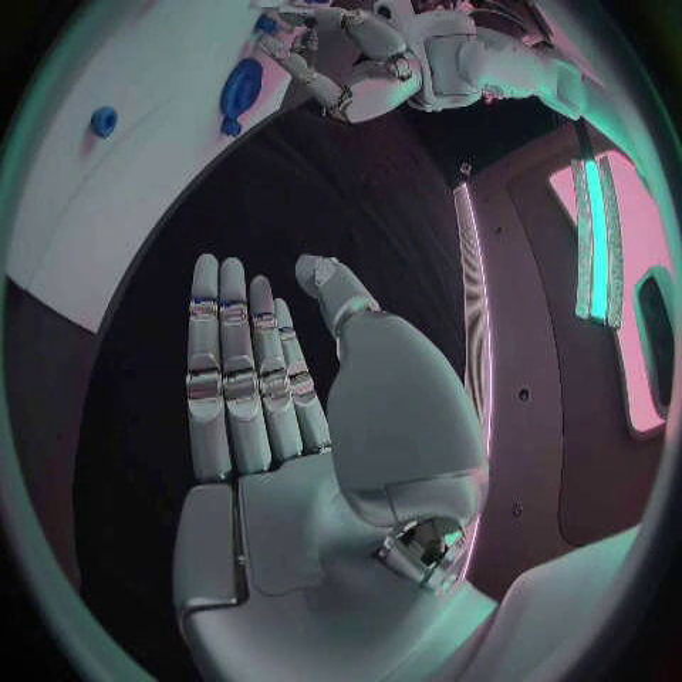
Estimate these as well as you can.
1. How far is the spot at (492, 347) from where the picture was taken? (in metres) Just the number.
1.40
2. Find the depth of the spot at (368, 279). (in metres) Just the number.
0.86
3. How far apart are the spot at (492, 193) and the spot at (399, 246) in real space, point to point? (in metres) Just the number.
1.87
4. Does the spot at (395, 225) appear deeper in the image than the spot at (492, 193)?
Nope
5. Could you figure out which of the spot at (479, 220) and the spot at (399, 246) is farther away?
spot at (479, 220)
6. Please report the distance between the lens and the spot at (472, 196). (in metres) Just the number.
1.89
